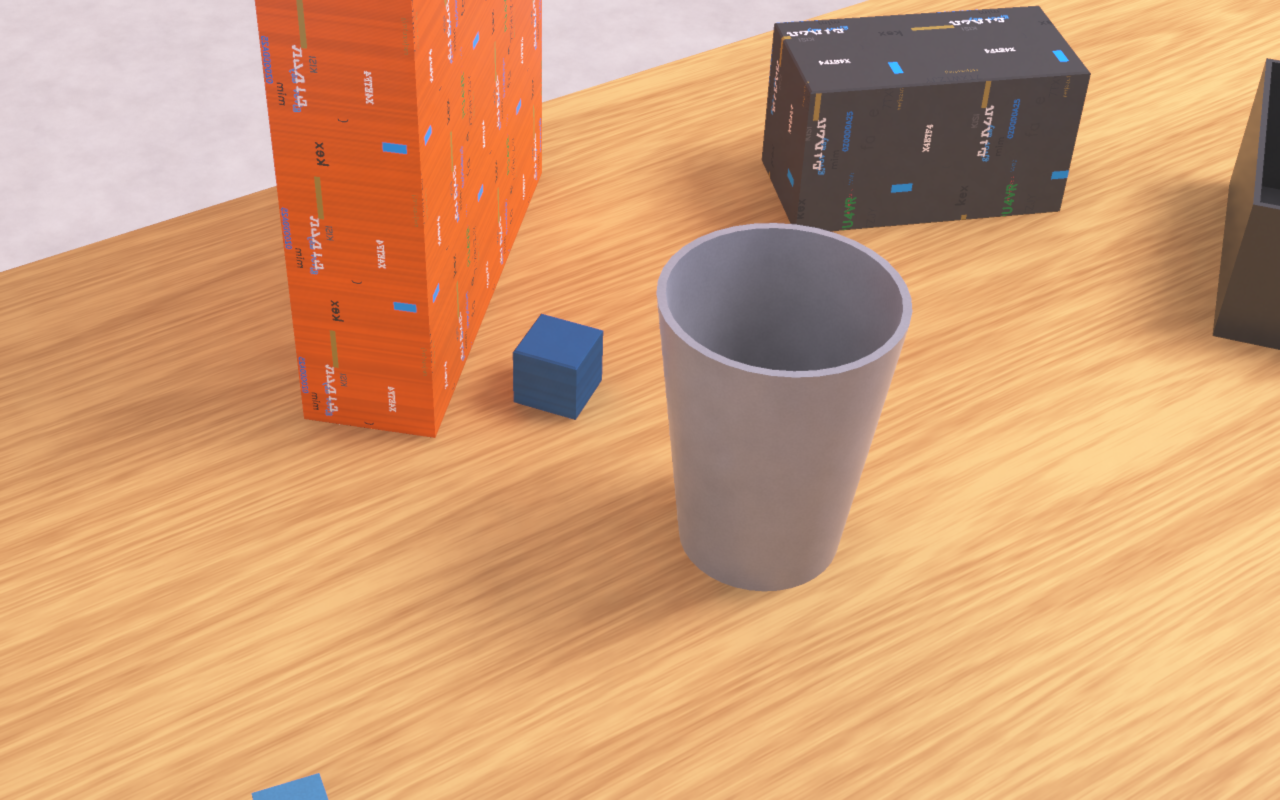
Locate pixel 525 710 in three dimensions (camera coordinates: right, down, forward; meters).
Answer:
(-0.038, 0.102, 0.580)

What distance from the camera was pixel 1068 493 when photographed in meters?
0.670

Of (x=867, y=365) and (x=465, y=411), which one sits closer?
(x=867, y=365)

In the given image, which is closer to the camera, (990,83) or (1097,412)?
(1097,412)

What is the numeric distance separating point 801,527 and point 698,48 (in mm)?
2234

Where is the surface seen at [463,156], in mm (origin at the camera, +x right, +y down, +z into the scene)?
(-66, -91, 662)

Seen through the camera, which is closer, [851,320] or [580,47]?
[851,320]

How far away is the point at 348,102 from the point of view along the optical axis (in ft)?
1.933

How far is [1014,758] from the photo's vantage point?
1.877ft

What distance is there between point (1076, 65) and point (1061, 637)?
28.2 centimetres

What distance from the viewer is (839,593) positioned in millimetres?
626

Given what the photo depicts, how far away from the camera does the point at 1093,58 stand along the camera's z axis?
92.8cm

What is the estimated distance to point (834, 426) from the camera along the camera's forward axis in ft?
1.861

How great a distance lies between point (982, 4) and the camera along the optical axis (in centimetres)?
97.0

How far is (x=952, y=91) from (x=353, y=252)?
0.282m

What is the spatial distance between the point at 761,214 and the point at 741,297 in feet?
0.634

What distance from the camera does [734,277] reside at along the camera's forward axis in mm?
615
